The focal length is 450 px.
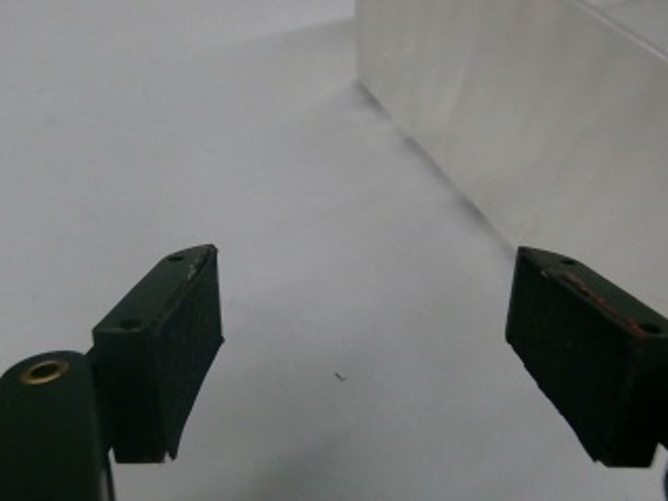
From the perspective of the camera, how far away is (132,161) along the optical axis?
0.198 m

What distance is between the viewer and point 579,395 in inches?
3.12

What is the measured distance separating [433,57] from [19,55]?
22.3 cm

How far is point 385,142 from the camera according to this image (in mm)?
213

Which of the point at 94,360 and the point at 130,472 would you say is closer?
the point at 94,360

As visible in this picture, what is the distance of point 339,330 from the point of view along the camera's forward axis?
159 mm

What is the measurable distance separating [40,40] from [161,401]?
268mm

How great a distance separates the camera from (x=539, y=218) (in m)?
0.156

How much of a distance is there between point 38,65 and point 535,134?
0.248m

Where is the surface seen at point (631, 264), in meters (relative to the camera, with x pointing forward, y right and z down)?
(0.130, 0.084, 0.004)

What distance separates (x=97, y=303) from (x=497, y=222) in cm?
15.2

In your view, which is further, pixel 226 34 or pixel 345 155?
pixel 226 34

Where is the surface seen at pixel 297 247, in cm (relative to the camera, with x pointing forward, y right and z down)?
(17.7, -1.4, -0.1)

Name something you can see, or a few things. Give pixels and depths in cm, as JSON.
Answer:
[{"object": "container wall", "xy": [587, 134], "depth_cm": 12.6}]

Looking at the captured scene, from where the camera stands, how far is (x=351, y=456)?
13.6 cm

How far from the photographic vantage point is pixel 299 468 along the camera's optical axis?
133 millimetres

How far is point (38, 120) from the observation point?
21.1 centimetres

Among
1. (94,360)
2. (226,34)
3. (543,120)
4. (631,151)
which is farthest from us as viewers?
(226,34)
